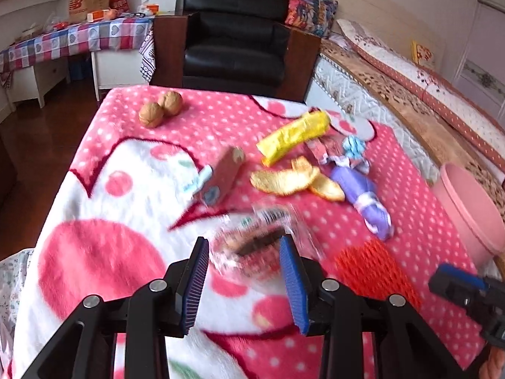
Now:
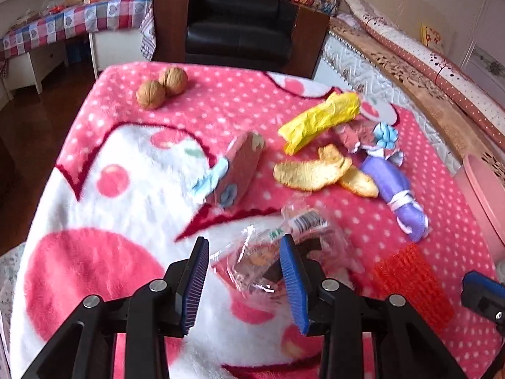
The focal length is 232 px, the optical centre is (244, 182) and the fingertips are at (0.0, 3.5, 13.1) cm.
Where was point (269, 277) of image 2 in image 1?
[240, 255]
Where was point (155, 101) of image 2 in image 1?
[155, 121]
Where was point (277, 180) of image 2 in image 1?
[253, 186]
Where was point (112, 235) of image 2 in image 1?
[117, 225]
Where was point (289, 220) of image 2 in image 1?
[258, 212]
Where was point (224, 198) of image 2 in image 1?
[207, 197]
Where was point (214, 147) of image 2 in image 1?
[203, 159]
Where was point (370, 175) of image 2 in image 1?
[337, 182]
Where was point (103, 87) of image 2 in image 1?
[110, 106]
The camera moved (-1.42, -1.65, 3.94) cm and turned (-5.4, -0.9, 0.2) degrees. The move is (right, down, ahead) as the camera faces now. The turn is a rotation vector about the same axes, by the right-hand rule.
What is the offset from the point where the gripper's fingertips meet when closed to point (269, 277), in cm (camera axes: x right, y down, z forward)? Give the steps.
Match in image 1: (240, 255)
Lens distortion: too large to triangulate
Depth by eye ≈ 11.8 cm
Right of the camera ≈ 1.3 cm
Down from the camera ≈ 5.2 cm
From the fingertips = (right, down, depth) - fingertips = (1.3, 5.2, 11.8) - (0.0, 3.5, 13.1) = (1.3, 1.7, -1.3) cm
Between the fingers? maybe
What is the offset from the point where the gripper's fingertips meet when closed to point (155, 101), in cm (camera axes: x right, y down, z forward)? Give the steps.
Match in image 1: (155, 121)
Lens distortion: too large to triangulate
Depth by eye ≈ 22.0 cm
Right of the camera ≈ -9.4 cm
Down from the camera ≈ -8.5 cm
From the fingertips = (right, down, depth) - fingertips = (-9.4, -8.5, 22.0) - (0.0, 3.5, 13.1) = (-9.4, -12.0, 8.9) cm
Between the fingers? no
